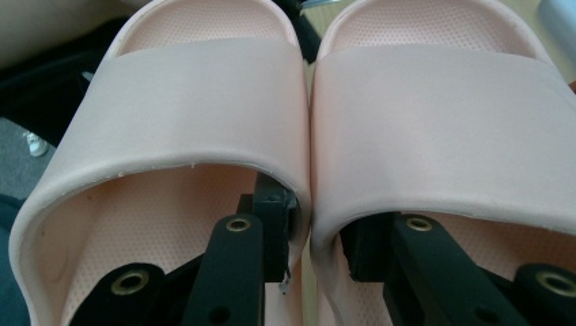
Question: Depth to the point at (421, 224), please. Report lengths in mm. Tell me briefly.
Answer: 72 mm from the camera.

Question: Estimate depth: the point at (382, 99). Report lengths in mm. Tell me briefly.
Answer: It's 86 mm away.

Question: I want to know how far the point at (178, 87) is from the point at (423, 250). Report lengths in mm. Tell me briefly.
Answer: Roughly 79 mm in a straight line.

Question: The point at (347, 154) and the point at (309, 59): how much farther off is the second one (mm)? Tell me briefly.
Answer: Estimated 189 mm.

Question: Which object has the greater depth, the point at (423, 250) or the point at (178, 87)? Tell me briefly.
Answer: The point at (178, 87) lies farther out.

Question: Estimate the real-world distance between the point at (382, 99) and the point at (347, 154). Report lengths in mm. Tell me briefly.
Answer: My estimate is 20 mm.

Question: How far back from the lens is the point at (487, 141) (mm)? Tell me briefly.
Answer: About 74 mm.

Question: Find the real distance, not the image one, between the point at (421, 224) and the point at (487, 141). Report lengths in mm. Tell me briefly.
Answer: About 27 mm.

